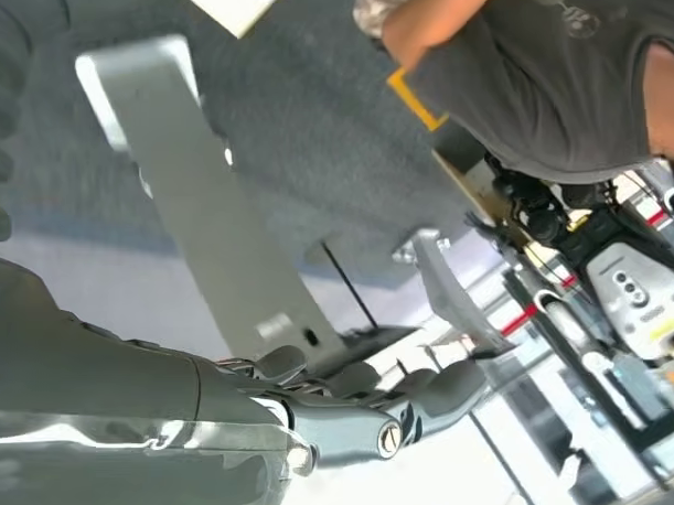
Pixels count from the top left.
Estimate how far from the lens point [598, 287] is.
90.0 cm
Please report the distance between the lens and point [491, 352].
124.8 cm
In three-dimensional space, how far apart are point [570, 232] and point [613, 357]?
25.7 cm
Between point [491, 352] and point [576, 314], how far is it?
33.8 cm
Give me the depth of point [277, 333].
95.1 cm
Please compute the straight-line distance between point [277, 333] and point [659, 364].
70.4 cm
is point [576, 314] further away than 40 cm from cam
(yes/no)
yes
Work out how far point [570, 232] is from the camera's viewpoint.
95.6 cm
